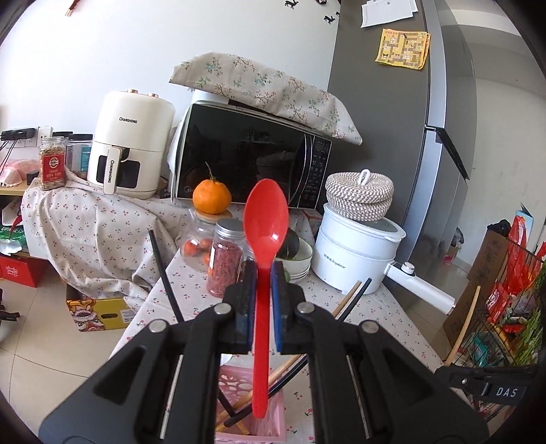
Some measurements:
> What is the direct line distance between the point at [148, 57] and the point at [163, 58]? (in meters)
About 0.065 meters apart.
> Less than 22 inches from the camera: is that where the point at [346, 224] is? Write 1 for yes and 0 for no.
1
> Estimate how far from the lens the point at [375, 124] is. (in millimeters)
Roughly 650 millimeters from the viewpoint.
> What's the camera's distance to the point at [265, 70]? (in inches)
17.7 inches, roughly.
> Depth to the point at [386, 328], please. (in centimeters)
Roughly 35.3 centimeters.
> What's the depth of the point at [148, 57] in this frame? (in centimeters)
About 54.3 centimeters.
